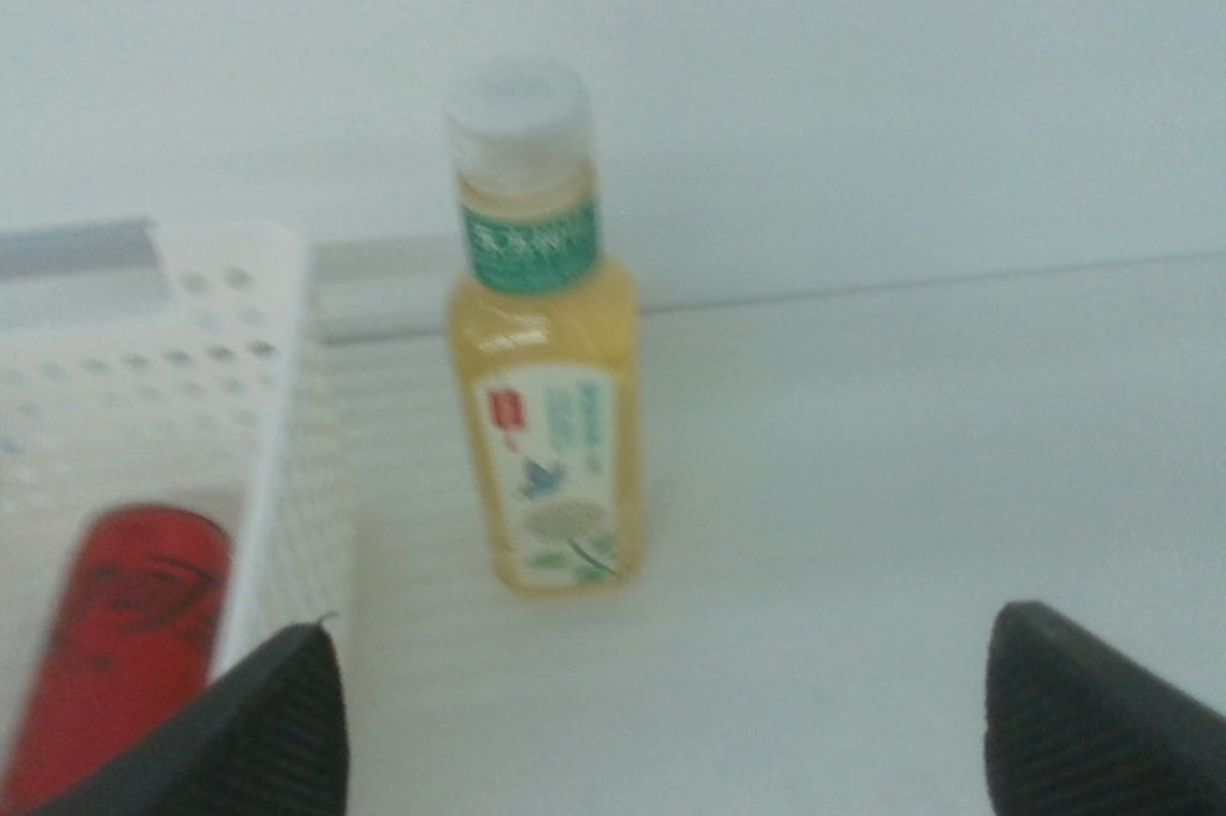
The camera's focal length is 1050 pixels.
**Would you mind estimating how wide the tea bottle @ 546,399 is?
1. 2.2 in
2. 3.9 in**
1

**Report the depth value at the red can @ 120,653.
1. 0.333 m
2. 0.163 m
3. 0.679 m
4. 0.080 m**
1

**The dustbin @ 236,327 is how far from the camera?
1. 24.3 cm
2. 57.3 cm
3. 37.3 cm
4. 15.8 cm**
3

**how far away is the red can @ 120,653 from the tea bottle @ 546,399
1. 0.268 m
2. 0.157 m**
2

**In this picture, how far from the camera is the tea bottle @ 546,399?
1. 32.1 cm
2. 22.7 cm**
1

